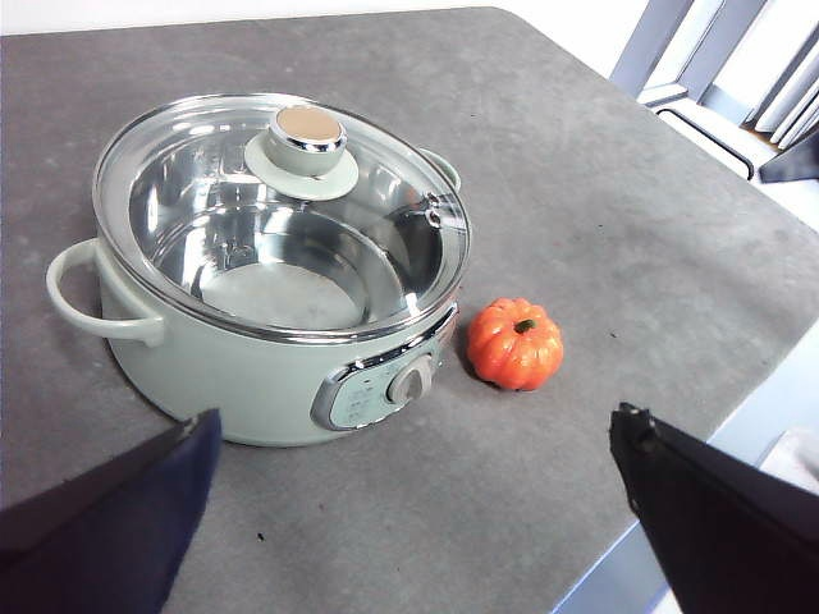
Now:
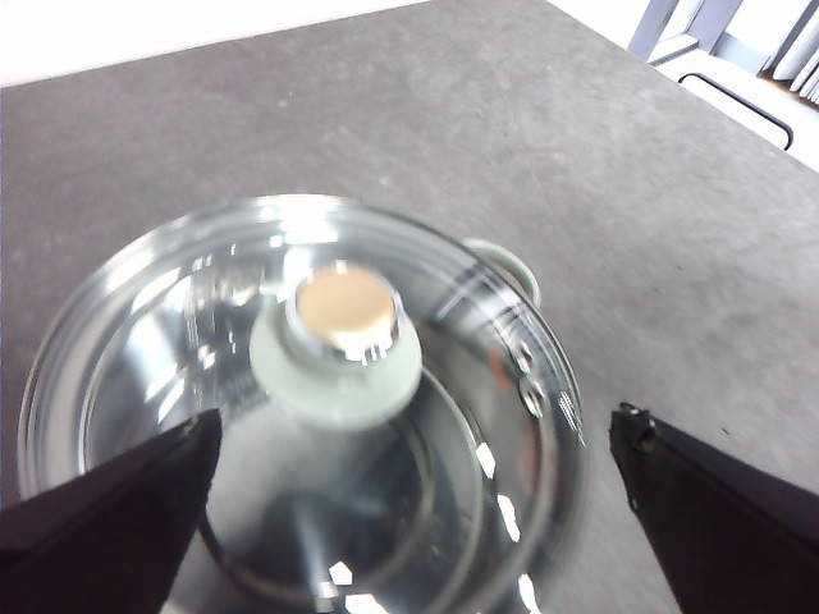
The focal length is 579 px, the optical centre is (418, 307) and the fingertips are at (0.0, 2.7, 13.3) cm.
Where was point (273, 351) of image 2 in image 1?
[260, 155]
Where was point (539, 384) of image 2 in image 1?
[440, 214]
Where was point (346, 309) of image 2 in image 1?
[309, 127]
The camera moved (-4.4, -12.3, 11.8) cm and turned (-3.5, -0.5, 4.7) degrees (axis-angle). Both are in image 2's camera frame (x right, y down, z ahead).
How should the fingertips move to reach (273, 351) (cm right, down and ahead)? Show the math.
In image 1: (260, 155)
Lens distortion: small
With the camera's turn undone = (260, 155) rotated by (3.5, 0.5, -4.7) degrees = (249, 131)
Shift in y = 131 − 351 = -220 px
Pixels from centre = 131 − 307 = -176 px
Depth = (focal length × move down − pixels from centre × move ahead) / shift = (579 × (-12.3) − (-176) × 11.8) / (-220) = (-7121.7 − (-2076.8)) / (-220) = -5044.9 / (-220) = 22.9 cm
Right of the camera = (x − centre x) × depth / focal length = (273 − 418) × 22.9 / 579 = -5.7 cm
Down from the camera = (y − centre y) × depth / focal length = (351 − 307) × 22.9 / 579 = 1.7 cm
From the fingertips = (right, down, depth) − fingertips = (-5.7, 1.7, 22.9) − (0.0, 2.7, 13.3) = (-5.7, -1.0, 9.6) cm
Is that point where the fingertips would close? no
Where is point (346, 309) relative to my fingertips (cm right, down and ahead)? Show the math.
In image 1: (309, 127)
Lens distortion: small
With the camera's turn undone = (309, 127) rotated by (3.5, 0.5, -4.7) degrees = (296, 97)
Shift in y = 97 − 309 = -212 px
Pixels from centre = 97 − 307 = -210 px
Depth = (focal length × move down − pixels from centre × move ahead) / shift = (579 × (-12.3) − (-210) × 11.8) / (-212) = (-7121.7 − (-2478)) / (-212) = -4643.7 / (-212) = 21.9 cm
Right of the camera = (x − centre x) × depth / focal length = (346 − 418) × 21.9 / 579 = -2.7 cm
Down from the camera = (y − centre y) × depth / focal length = (309 − 307) × 21.9 / 579 = 0.1 cm
From the fingertips = (right, down, depth) − fingertips = (-2.7, 0.1, 21.9) − (0.0, 2.7, 13.3) = (-2.7, -2.6, 8.6) cm
Is that point where the fingertips would close? no
